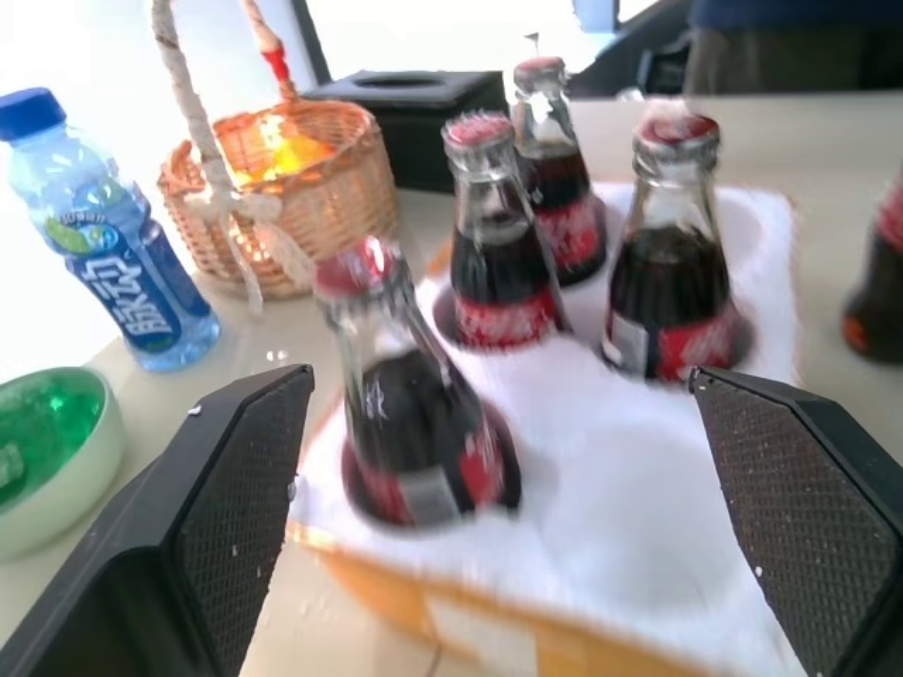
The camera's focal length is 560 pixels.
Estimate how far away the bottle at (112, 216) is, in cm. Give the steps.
Physical size: about 6.7 cm
Endpoints: (63, 256), (142, 194)
Apparent size = sqrt((142 - 63)^2 + (256 - 194)^2) = 100 px
Distance from the camera = focal length * physical size / apparent size = 560 * 6.7 / 100 = 37.5 cm
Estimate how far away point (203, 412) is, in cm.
7.4
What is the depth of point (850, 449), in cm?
6.7
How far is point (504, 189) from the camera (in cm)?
22.2
